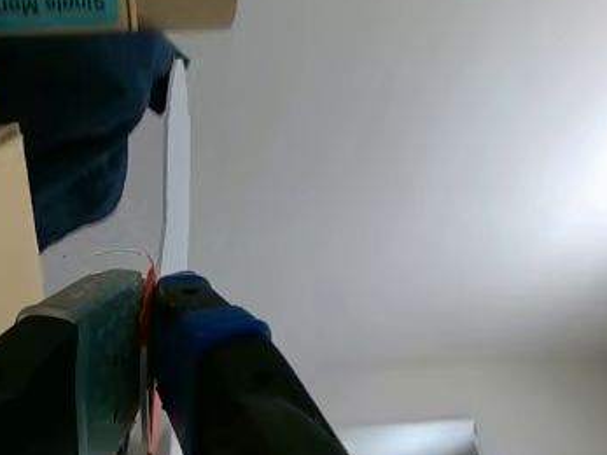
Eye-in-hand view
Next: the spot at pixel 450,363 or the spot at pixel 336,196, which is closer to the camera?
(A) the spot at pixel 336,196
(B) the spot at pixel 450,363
A
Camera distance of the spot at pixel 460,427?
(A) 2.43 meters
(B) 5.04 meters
A
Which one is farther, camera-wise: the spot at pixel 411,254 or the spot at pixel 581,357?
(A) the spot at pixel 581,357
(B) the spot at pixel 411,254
A
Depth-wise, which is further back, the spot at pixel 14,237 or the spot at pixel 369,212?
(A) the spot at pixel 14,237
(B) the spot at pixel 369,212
B
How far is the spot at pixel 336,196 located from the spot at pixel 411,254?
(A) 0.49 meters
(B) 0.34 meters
B
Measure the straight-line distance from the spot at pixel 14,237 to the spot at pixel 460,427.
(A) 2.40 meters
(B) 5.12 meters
A
